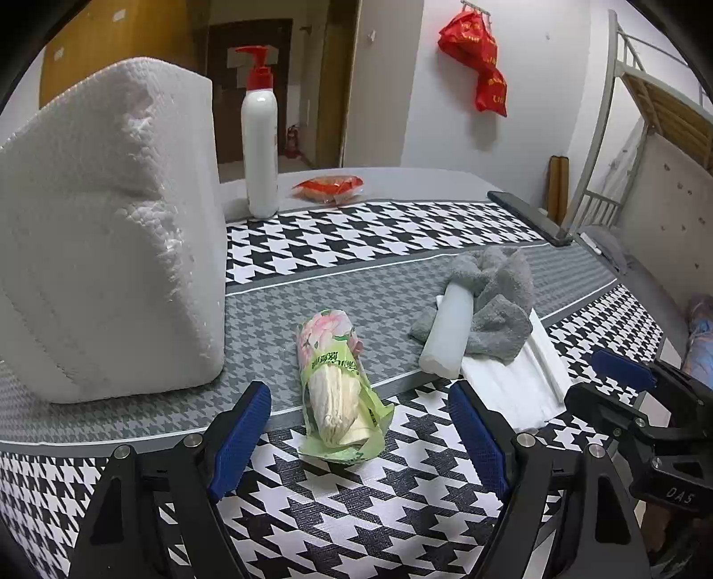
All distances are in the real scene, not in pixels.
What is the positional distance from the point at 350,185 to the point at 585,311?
31.8cm

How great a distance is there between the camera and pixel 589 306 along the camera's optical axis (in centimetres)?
23.3

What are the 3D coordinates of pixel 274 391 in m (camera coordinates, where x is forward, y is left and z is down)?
(0.145, 0.048, 0.046)

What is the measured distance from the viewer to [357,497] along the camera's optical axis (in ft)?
0.354

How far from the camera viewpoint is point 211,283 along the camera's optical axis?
0.484 ft

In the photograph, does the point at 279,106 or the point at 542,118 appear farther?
the point at 279,106

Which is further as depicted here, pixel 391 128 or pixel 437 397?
pixel 391 128

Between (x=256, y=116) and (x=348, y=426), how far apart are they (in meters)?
0.272

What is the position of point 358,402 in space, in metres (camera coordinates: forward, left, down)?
(0.108, 0.000, 0.038)

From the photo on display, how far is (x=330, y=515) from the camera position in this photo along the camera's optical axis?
0.329 feet

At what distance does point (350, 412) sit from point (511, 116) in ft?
6.133

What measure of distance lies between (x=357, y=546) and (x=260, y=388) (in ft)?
0.282

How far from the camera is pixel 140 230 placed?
0.069 meters

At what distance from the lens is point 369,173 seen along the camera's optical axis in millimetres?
428

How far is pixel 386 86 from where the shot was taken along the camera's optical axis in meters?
1.121

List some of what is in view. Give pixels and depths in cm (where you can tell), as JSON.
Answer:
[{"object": "green floral tissue pack", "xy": [338, 383], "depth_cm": 11.0}, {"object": "folded white cloth", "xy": [521, 392], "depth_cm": 15.1}, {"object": "white foam cylinder", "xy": [445, 334], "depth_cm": 14.7}, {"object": "grey towel", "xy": [499, 303], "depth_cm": 16.1}, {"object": "red snack packet", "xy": [329, 187], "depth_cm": 31.1}, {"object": "large white foam block", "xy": [107, 232]}]

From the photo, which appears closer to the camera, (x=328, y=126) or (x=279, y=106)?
(x=328, y=126)

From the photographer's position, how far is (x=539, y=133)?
1310 millimetres
